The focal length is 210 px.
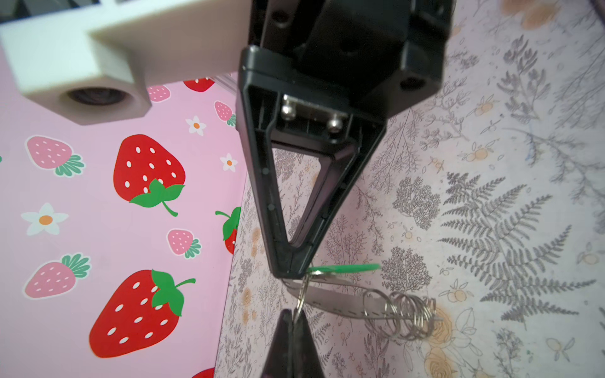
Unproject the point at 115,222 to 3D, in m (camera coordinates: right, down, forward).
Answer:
(-0.432, 0.053, 0.514)

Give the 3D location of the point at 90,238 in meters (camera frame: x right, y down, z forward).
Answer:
(-0.460, 0.083, 0.480)

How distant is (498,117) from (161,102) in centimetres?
76.8

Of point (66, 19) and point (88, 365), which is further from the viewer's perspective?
point (88, 365)

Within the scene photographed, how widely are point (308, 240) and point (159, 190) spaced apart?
61.7 cm

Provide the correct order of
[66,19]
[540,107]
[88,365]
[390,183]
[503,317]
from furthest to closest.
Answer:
[88,365] > [390,183] > [540,107] > [503,317] > [66,19]

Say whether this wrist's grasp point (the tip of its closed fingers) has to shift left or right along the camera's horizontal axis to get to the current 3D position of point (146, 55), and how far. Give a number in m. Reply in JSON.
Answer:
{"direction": "left", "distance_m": 0.058}

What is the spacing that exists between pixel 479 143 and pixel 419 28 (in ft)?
0.865

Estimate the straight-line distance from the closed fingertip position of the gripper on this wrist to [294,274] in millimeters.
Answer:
19

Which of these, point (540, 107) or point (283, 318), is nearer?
point (283, 318)

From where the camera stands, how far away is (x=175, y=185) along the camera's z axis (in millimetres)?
615

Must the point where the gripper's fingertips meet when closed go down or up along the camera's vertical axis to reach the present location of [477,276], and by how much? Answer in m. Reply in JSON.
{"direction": "down", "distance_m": 0.027}

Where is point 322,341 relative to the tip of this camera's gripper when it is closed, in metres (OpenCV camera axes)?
(0.048, 0.165, 0.247)

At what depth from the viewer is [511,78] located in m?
0.249

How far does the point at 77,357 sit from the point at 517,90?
83.9 centimetres

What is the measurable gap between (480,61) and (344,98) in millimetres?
325

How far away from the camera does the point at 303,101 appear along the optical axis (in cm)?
8.2

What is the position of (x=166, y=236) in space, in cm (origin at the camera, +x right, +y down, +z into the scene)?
(-34.5, 9.7, 57.8)

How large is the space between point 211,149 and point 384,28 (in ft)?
2.362

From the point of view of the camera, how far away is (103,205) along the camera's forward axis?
504mm

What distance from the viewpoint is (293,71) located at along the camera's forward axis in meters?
0.081

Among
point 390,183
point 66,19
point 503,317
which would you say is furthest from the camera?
point 390,183

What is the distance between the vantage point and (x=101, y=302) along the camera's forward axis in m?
0.471

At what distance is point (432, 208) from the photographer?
275 mm

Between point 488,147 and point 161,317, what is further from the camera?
point 161,317

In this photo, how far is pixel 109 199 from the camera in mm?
514

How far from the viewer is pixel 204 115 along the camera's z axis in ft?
2.356
